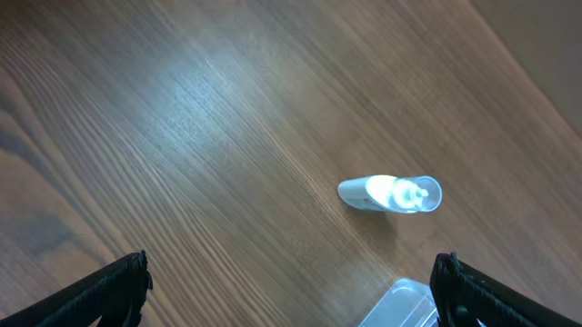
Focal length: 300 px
- Tell me which way, left or right, the TCP should go for the white dropper bottle located at [378, 192].
= right
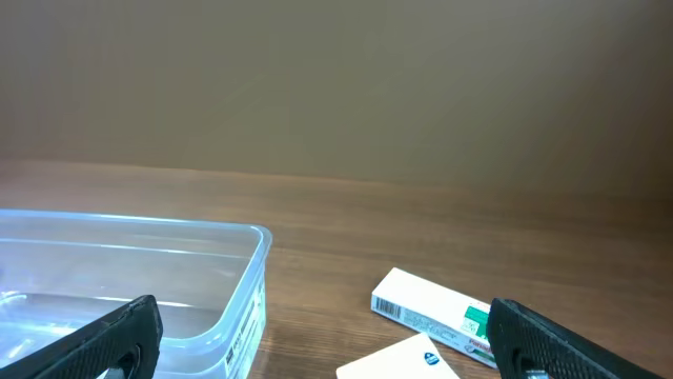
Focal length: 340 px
- Tell me which way, left or right, the TCP should go for the container located at [85, 261].
= left
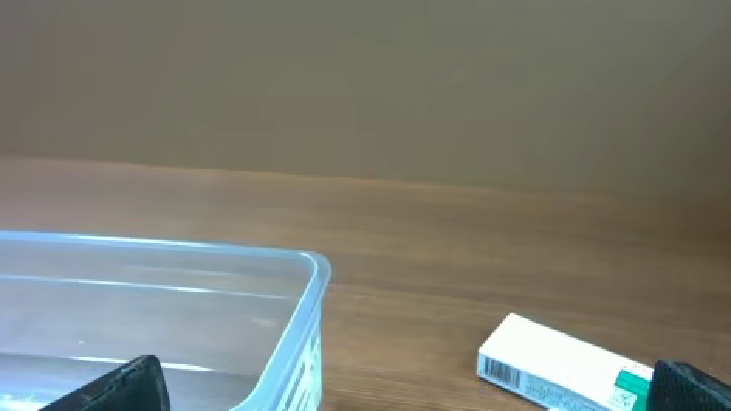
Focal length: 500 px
- Tell me which way, left or right, the TCP should go for the container located at [56, 303].
= left
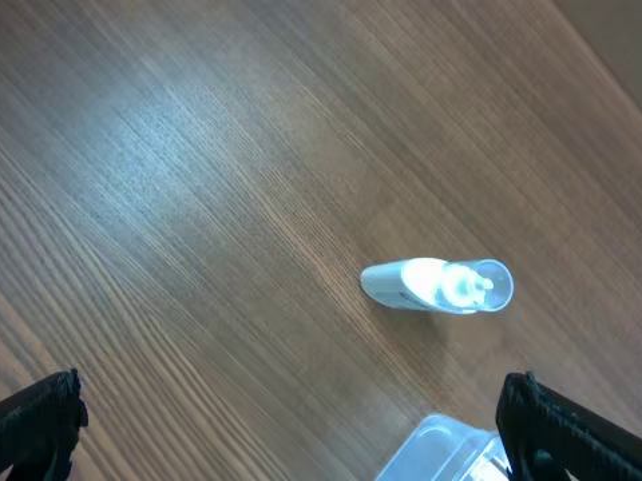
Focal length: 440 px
- Tell me which way, left or right, the TCP should go for the white dropper bottle located at [423, 285].
= right
